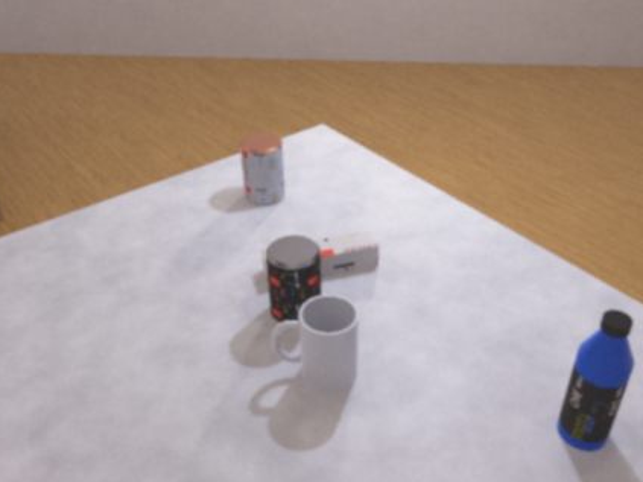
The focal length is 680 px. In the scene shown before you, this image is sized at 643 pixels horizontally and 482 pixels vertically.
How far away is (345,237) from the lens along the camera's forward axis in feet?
3.468

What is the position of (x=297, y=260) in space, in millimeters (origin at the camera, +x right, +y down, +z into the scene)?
(-32, 26, 892)

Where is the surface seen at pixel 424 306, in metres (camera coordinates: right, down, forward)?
(0.150, 0.095, 0.981)

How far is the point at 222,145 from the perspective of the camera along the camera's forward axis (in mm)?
2699

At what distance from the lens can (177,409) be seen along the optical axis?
833 mm

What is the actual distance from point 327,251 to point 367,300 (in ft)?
0.320

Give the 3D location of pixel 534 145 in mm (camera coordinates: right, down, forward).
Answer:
(836, -376, 2662)

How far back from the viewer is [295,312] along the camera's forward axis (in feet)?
3.053

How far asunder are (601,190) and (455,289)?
1.595 meters

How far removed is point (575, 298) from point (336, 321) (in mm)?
371

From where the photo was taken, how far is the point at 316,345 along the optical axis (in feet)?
2.655

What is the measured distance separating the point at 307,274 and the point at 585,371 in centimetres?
36.2

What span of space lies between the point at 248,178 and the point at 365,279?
0.295 metres

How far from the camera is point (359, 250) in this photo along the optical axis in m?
1.032

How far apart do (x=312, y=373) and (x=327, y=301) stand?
0.090 meters

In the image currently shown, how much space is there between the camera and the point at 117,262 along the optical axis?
107.9 centimetres

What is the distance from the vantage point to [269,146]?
115.4 cm

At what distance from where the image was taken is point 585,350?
2.356 ft
